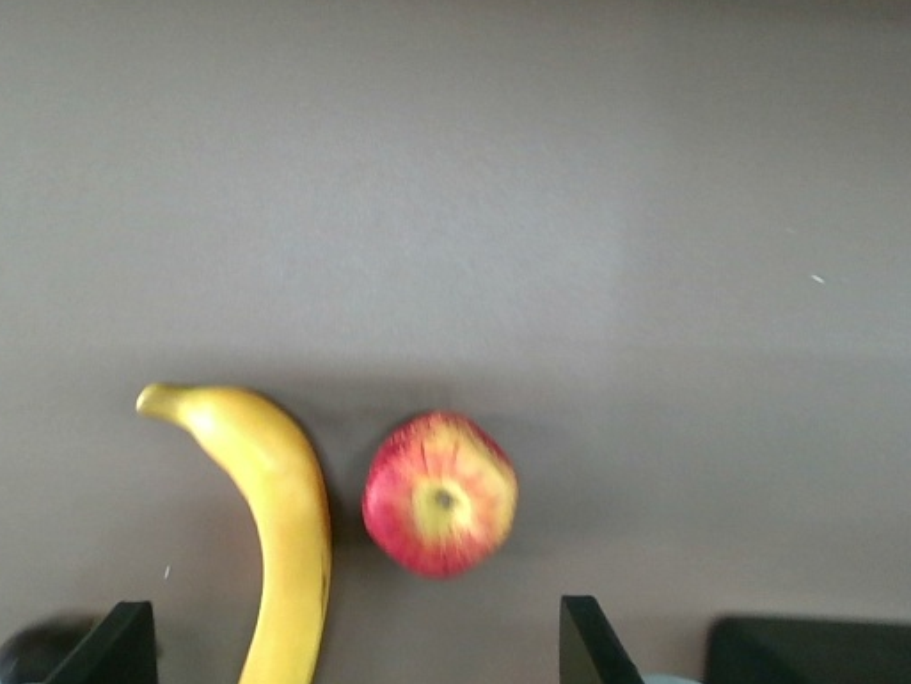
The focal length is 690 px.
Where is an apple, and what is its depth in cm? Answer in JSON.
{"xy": [441, 493], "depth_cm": 30.2}
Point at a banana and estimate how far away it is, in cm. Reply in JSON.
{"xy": [235, 425], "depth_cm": 32.5}
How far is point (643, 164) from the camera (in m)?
0.348
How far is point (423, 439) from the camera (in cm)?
30.7
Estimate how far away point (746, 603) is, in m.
0.367
